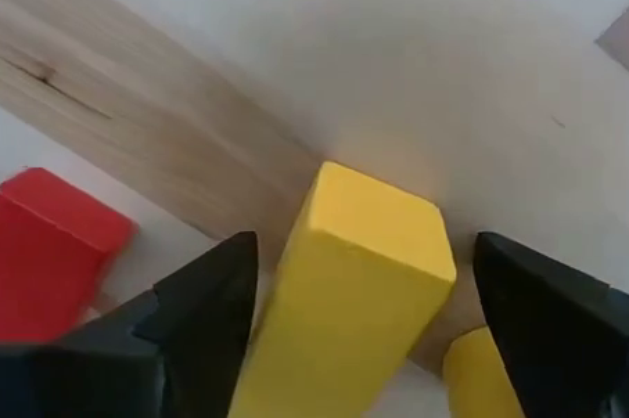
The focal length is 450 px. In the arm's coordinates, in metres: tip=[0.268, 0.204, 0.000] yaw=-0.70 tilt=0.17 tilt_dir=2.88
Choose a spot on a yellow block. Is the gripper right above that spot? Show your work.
Yellow block: at (358, 284)
Spot straight below the gripper: (366, 252)
Offset right in the picture ~ 0.000 m
Offset up in the picture ~ 0.012 m (measured parallel to the ground, though from here the point appears below the landing spot)
Picture right, in the arm's axes = (cos(yaw), sin(yaw)) = (cos(-0.70), sin(-0.70)) = (0.765, -0.644)
Picture up, in the arm's axes = (-sin(yaw), cos(yaw)) = (0.644, 0.765)
Move = offset right * picture right + offset up * picture up = 0.000 * (0.765, -0.644) + 0.012 * (0.644, 0.765) = (0.008, 0.009) m
New position = tip + move = (0.268, 0.204) + (0.008, 0.009) = (0.276, 0.213) m
Distance to move = sqrt(0.008**2 + 0.009**2) = 0.012 m
Lined up (within 0.02 m)? 0.012 < 0.02, so yes
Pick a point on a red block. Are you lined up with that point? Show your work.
Red block: at (32, 263)
Spot straight below the gripper: (366, 252)
Offset right in the picture ~ -0.081 m
Offset up in the picture ~ -0.003 m
Picture right, in the arm's axes = (cos(yaw), sin(yaw)) = (cos(-0.70), sin(-0.70)) = (0.765, -0.644)
Picture up, in the arm's axes = (-sin(yaw), cos(yaw)) = (0.644, 0.765)
Move = offset right * picture right + offset up * picture up = -0.081 * (0.765, -0.644) + (-0.003) * (0.644, 0.765) = (-0.064, 0.050) m
New position = tip + move = (0.268, 0.204) + (-0.064, 0.050) = (0.204, 0.254) m
Distance to move = sqrt((-0.064)**2 + 0.050**2) = 0.081 m
Lined up (within 0.02 m)? 0.081 >= 0.02, so no
